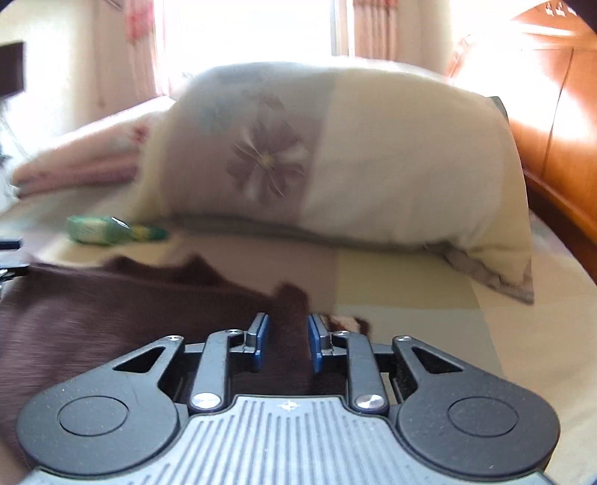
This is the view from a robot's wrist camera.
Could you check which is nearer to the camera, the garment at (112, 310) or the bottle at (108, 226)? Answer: the garment
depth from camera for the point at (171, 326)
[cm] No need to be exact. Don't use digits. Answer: twenty-two centimetres
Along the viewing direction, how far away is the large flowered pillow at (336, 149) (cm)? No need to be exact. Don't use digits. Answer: thirty-three centimetres
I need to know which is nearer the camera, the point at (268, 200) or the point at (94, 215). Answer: the point at (268, 200)
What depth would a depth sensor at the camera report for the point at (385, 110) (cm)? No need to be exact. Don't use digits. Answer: thirty-two centimetres
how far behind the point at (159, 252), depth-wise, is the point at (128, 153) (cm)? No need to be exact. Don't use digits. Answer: twenty-six centimetres
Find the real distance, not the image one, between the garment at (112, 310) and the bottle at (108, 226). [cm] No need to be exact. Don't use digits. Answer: twenty-five centimetres
